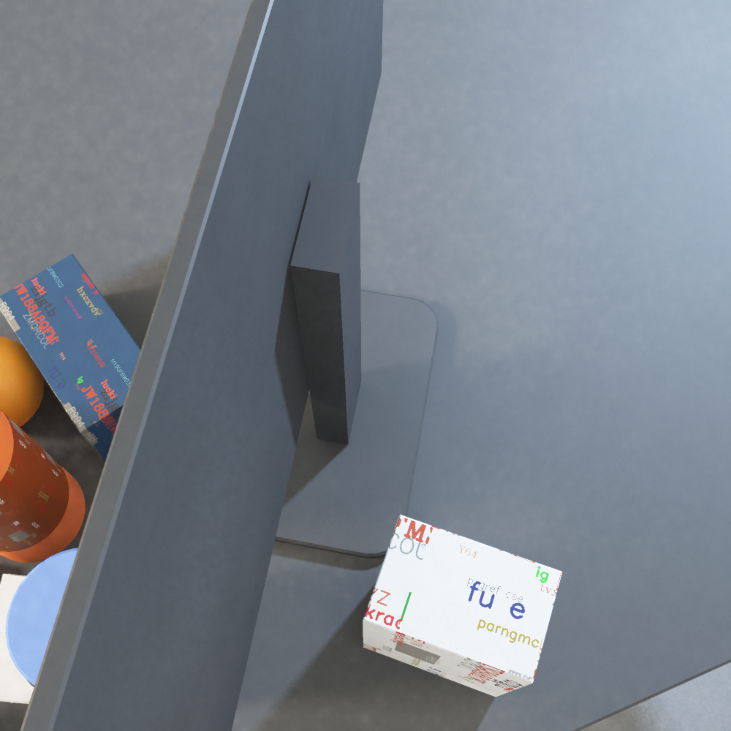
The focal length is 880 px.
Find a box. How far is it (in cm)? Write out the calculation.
Location: (460, 608)
Edge pixels: (376, 580), (543, 639)
Size in pixels = sqrt((543 - 376)**2 + (639 - 580)**2) = 177 px
Real size ~ 9.9 cm
Distance = focal length * real size / size in pixels = 880 * 9.9 / 177 = 49.2 cm
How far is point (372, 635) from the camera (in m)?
0.55
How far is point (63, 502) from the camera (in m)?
0.63
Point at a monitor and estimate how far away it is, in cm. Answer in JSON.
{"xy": [245, 394], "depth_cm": 38.9}
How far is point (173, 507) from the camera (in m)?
0.30
